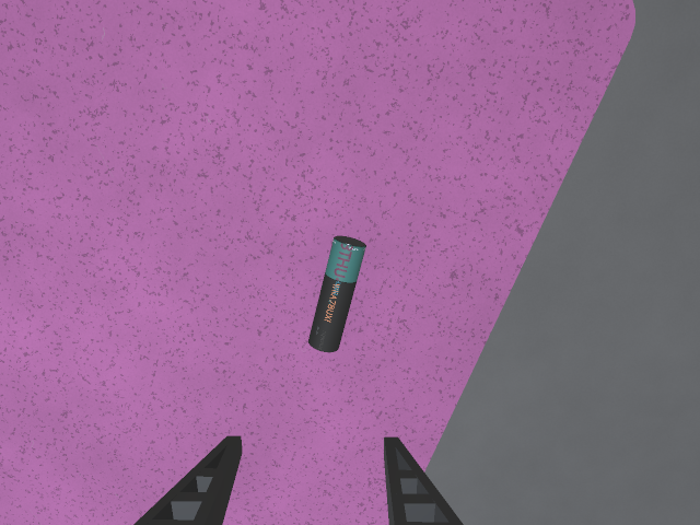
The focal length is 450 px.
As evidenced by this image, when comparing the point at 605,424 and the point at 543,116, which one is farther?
the point at 605,424

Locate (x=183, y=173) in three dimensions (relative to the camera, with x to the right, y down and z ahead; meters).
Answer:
(-0.070, -0.038, 0.191)

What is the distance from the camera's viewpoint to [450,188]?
193 millimetres

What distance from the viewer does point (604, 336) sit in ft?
0.697

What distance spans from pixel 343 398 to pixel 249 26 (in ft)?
0.552

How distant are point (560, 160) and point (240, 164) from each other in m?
0.134

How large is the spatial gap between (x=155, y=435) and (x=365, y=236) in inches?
5.77

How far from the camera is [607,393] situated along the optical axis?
0.221 metres

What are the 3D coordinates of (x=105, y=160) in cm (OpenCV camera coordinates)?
(-10.2, -4.3, 19.0)

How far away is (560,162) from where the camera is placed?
0.622 ft

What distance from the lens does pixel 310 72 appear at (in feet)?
0.591

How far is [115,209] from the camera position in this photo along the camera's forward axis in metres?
0.196

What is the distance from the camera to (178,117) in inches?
7.29

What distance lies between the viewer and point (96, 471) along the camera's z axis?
0.235 metres

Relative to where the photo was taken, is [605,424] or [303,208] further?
[605,424]

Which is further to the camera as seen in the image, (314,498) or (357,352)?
(314,498)

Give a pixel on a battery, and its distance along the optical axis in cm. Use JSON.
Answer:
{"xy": [336, 293], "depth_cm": 19.1}
